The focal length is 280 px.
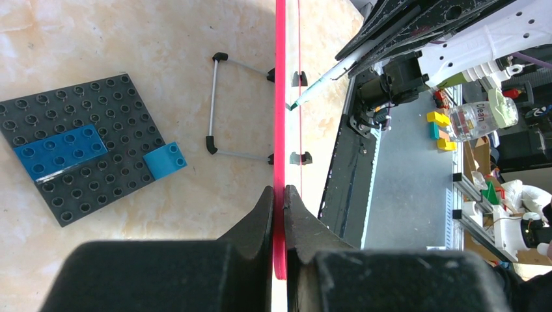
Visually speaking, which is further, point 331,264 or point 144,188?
point 144,188

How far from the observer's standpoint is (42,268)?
257mm

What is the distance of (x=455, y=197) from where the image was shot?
0.862 m

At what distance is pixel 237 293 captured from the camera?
1.46 inches

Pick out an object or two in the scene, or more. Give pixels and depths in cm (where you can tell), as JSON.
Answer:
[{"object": "wire stand", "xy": [213, 104]}, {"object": "marker", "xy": [322, 81], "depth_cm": 22.1}]

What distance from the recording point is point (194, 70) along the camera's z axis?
395mm

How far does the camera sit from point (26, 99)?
26.6 cm

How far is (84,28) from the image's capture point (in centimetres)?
31.9

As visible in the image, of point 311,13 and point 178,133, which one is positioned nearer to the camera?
point 178,133

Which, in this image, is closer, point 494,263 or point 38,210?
point 38,210

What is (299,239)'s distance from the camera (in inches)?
3.10

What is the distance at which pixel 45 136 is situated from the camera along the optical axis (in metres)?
0.267

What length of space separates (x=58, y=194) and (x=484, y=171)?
272.8cm

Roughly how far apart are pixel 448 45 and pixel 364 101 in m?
0.193

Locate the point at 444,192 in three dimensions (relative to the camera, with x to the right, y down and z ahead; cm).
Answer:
(47.8, 10.7, 81.6)

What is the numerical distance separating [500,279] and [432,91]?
71.6 centimetres

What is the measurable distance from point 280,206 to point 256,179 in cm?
31.6

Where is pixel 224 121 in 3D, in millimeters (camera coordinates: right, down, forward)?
(-81, -50, 409)
